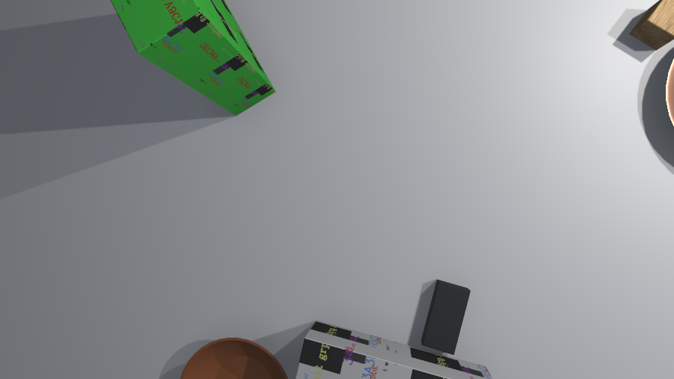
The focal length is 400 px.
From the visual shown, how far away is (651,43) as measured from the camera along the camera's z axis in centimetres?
45.4

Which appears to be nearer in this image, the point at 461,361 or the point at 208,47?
the point at 208,47

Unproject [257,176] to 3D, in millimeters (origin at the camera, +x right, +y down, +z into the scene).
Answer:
(-101, -17, 513)

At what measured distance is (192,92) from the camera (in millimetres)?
532

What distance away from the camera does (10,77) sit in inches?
22.48

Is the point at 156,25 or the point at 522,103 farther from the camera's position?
the point at 522,103

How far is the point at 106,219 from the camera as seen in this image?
538 millimetres

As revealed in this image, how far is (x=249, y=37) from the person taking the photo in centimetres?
52.7

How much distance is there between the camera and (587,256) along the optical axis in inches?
17.94

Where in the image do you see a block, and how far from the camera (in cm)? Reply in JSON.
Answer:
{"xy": [445, 316], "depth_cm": 45.4}

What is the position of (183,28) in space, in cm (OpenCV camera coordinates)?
(-12.2, -12.8, 32.1)

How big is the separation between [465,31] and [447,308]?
32.9 cm

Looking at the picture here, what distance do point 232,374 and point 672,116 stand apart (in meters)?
0.578

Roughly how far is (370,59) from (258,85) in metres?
0.143

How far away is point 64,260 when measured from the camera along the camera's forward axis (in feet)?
1.778

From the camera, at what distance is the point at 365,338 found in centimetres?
46.5

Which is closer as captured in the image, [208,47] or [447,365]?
[208,47]

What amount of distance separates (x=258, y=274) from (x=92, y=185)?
0.259 metres
